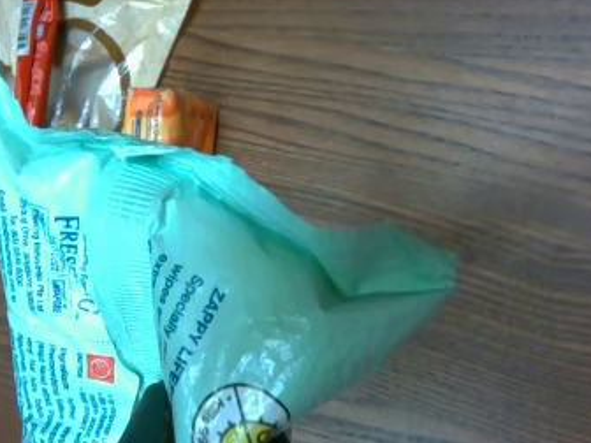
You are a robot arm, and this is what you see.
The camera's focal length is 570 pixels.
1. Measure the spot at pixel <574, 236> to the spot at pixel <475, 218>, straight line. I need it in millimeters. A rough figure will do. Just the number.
38
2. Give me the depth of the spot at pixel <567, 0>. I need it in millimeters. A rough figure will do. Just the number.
249
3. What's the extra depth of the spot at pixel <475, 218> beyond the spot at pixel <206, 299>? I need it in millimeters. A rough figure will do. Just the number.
188
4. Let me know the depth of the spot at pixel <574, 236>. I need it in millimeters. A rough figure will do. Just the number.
253
